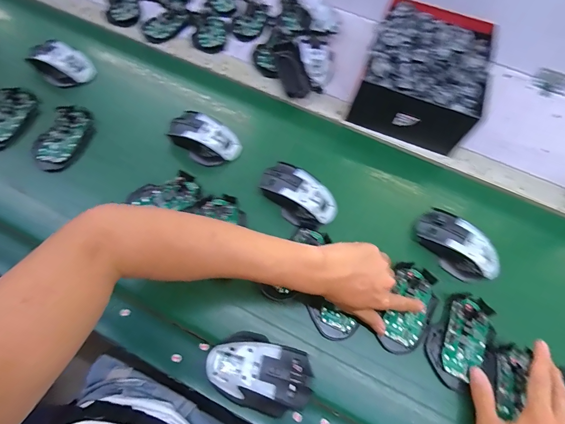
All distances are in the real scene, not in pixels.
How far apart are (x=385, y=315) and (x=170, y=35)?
0.61m

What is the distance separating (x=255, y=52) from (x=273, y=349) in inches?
20.34

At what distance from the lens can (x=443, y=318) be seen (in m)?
0.44

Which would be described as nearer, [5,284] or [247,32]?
[5,284]

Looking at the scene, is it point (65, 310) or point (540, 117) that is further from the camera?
point (540, 117)

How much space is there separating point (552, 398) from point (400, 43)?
0.49 meters

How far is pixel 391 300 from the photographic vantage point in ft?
1.26

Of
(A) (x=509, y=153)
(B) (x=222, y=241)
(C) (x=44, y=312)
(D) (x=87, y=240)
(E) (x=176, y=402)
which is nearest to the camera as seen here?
(C) (x=44, y=312)

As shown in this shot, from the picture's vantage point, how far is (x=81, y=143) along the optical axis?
49.5cm

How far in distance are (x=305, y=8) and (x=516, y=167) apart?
0.48 meters

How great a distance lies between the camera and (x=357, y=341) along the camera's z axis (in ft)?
1.37

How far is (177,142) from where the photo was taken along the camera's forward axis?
1.690 feet

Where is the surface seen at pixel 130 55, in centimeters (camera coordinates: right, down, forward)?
(-29.2, -29.7, 60.4)

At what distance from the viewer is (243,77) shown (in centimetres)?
59.5

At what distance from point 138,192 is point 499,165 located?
22.55 inches

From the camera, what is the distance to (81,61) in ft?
1.74

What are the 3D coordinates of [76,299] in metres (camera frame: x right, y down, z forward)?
(-0.166, 0.070, 0.251)

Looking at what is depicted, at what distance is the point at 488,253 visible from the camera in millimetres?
469

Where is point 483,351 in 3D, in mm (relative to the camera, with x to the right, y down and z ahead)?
(244, 171, 422)

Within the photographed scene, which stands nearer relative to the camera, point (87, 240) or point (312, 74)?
point (87, 240)

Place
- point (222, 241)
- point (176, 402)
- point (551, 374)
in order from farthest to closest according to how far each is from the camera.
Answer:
1. point (176, 402)
2. point (551, 374)
3. point (222, 241)

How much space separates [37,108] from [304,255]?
492 mm

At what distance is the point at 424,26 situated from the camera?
55.4 centimetres
